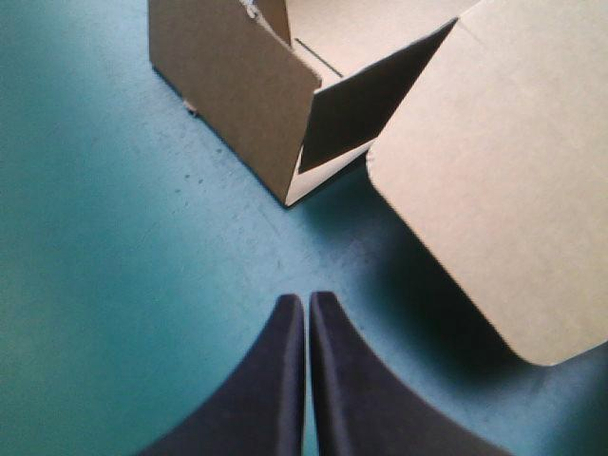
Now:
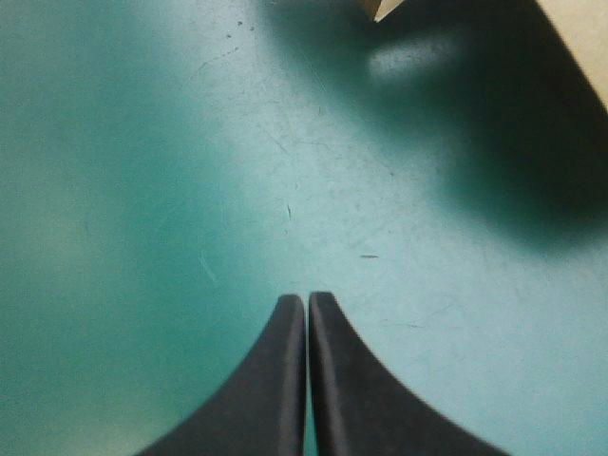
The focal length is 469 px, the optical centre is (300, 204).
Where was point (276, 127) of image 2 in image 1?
[238, 293]
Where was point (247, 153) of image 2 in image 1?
[211, 326]
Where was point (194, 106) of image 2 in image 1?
[150, 279]
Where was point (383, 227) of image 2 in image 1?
hidden
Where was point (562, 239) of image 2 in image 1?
[533, 388]
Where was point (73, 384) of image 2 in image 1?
out of view
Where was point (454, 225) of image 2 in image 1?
[429, 385]
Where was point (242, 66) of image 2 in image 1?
[197, 228]
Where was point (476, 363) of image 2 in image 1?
out of view
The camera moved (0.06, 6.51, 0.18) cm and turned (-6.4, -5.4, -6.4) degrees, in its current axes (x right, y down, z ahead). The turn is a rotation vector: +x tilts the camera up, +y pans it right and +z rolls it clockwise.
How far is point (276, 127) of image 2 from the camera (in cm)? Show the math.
Match in image 1: (238, 293)
Lens distortion: small
Without the rotation = (238, 293) rotated by (6.4, 5.4, 6.4) degrees = (277, 234)
Parallax in y = 234 - 127 = 107 px
Pixels from centre = 234 - 204 = 30 px
Depth = (focal length * move down - pixels from centre * move ahead) / parallax = (469 * 6.51 - 30 * 0.18) / 107 = (3053.19 - 5.4) / 107 = 3047.79 / 107 = 28.5 cm
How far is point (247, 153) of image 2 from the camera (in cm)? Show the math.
Match in image 1: (211, 326)
Lens distortion: small
Without the rotation = (211, 326) rotated by (6.4, 5.4, 6.4) degrees = (248, 262)
Parallax in y = 262 - 153 = 109 px
Pixels from centre = 262 - 204 = 58 px
Depth = (focal length * move down - pixels from centre * move ahead) / parallax = (469 * 6.51 - 58 * 0.18) / 109 = (3053.19 - 10.44) / 109 = 3042.75 / 109 = 27.9 cm
